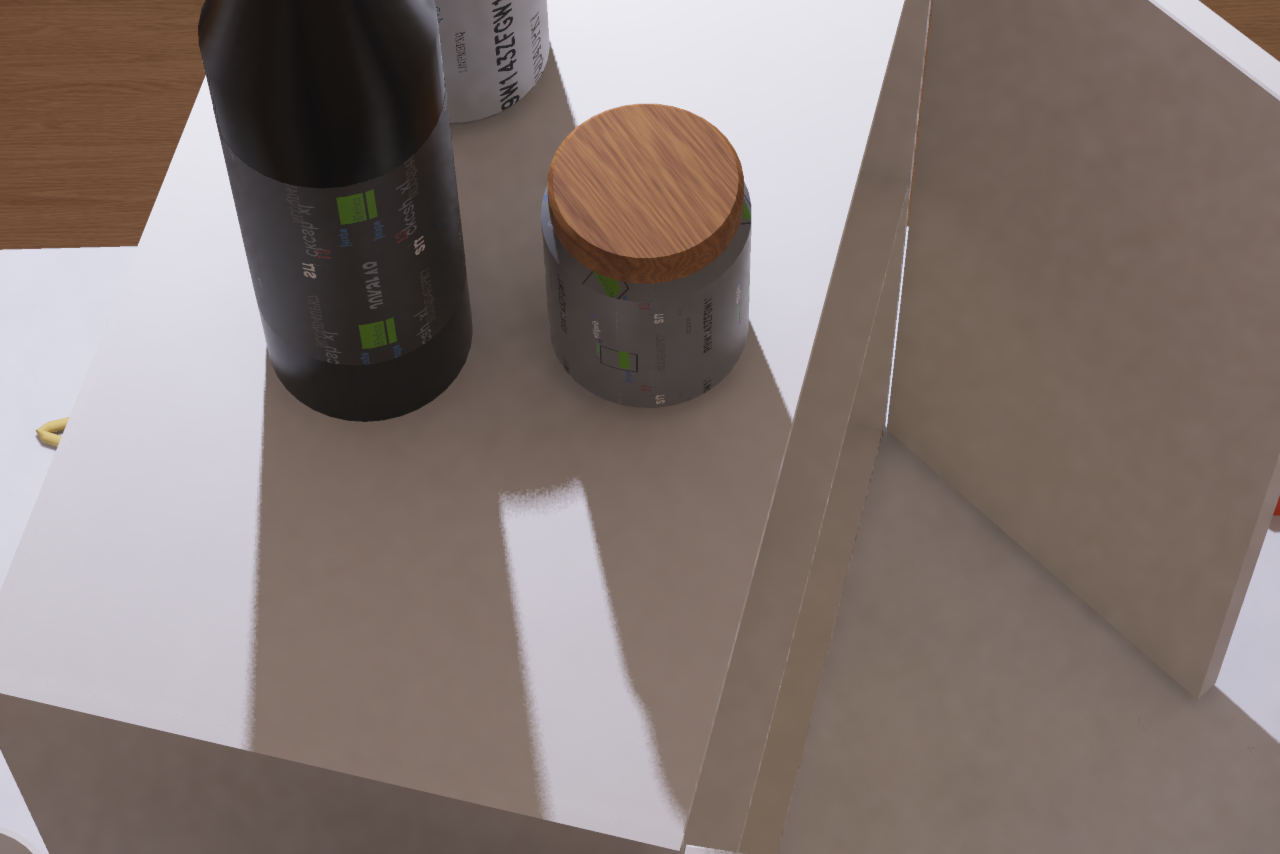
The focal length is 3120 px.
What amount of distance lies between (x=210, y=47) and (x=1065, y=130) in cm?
47.7

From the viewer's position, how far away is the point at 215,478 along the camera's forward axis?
1122mm

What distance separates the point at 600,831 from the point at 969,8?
1.473 feet

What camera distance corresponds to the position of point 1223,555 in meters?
1.471

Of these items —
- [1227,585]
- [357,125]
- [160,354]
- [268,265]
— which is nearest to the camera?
[357,125]

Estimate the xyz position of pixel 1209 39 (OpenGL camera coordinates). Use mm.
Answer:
(221, 151, -1213)

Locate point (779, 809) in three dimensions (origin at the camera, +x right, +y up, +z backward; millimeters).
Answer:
(70, -191, -1561)

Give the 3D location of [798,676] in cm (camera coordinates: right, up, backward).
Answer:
(8.1, -12.8, -159.8)

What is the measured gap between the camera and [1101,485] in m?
1.521

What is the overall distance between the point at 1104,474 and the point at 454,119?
1.504 feet

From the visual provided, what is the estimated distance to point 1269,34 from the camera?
2.920 metres

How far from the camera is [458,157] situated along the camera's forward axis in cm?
119.1

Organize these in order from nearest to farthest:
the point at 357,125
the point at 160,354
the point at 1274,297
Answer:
the point at 357,125
the point at 160,354
the point at 1274,297

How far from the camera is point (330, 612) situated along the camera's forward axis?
1.095 meters

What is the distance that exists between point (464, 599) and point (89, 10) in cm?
196.7

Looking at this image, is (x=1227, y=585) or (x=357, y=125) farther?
(x=1227, y=585)

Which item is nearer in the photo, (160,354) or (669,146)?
(669,146)

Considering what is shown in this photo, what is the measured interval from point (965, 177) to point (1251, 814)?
0.371 m

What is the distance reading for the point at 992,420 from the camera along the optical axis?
1568 millimetres

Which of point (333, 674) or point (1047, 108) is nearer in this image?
point (333, 674)

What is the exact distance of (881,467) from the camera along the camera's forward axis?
5.464 ft

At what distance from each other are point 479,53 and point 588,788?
0.282 metres

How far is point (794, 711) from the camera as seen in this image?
5.209ft
